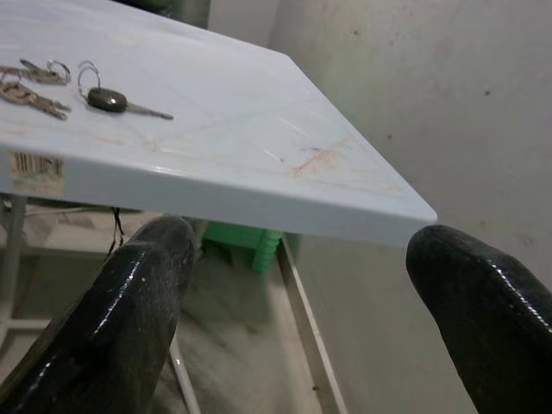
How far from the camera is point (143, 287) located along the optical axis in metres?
0.067

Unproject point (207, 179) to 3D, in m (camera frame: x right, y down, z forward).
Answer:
(-0.059, -0.024, 0.286)

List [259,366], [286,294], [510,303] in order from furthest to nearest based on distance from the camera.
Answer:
[286,294] > [259,366] > [510,303]

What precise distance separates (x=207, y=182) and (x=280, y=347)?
0.841 meters

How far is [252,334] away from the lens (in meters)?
1.019

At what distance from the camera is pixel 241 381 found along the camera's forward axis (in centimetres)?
89.3

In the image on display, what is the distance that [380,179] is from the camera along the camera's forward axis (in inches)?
15.91

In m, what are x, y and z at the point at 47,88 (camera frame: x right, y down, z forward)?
(-0.211, -0.111, 0.316)

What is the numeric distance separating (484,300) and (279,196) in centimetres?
24.3

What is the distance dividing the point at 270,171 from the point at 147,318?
0.266 meters

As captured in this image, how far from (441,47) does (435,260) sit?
79.8cm

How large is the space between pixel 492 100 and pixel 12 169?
68.1 centimetres

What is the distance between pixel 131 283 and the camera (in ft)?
0.215

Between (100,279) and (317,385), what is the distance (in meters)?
0.987

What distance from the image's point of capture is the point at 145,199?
0.280 m

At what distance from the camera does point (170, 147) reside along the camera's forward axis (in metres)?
0.304

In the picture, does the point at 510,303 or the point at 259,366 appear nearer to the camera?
the point at 510,303

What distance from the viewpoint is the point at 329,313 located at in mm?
955

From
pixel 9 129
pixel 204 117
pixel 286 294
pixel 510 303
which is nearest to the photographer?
pixel 510 303

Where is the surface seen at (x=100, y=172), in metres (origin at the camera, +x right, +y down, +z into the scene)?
(-0.133, -0.028, 0.259)

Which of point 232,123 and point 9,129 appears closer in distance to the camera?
point 9,129

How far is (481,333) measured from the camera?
0.235 ft

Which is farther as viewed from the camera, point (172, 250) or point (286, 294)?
point (286, 294)
